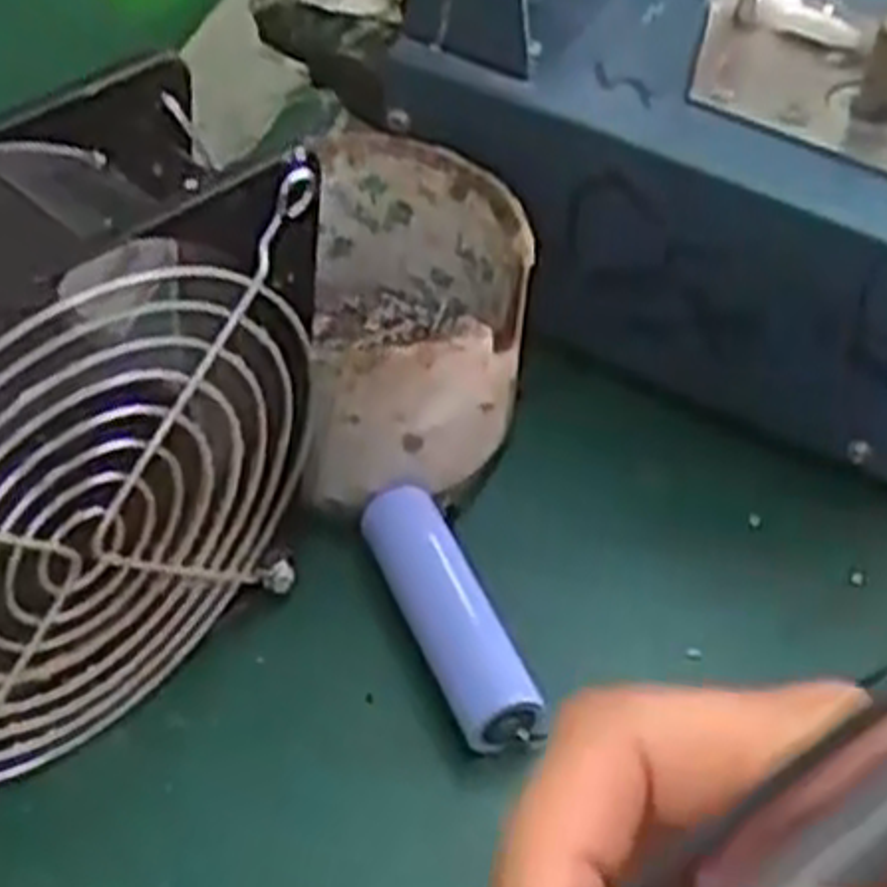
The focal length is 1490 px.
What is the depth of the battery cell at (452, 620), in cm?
33.2
